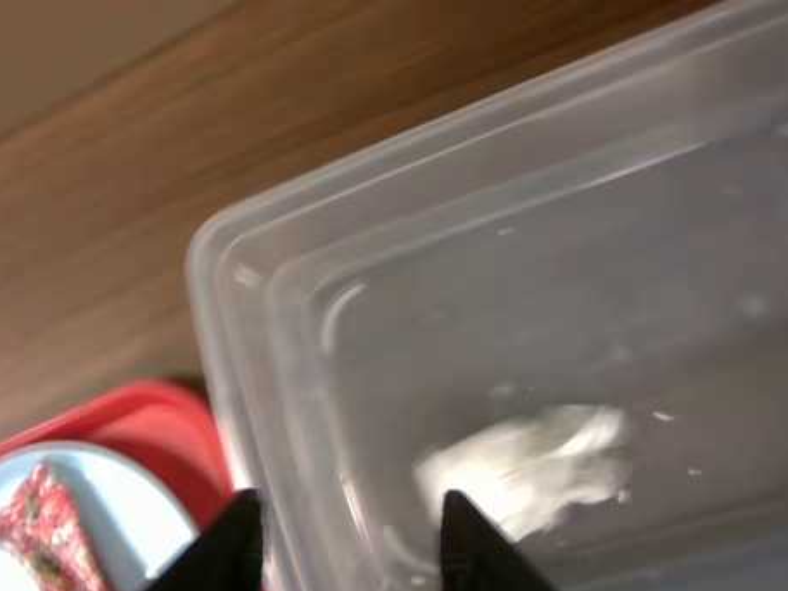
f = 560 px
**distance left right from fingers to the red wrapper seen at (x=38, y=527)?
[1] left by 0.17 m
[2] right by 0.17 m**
1

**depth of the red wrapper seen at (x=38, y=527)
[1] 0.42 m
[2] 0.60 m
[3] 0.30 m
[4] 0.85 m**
3

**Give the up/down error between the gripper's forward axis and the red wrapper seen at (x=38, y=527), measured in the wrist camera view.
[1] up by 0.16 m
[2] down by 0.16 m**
2

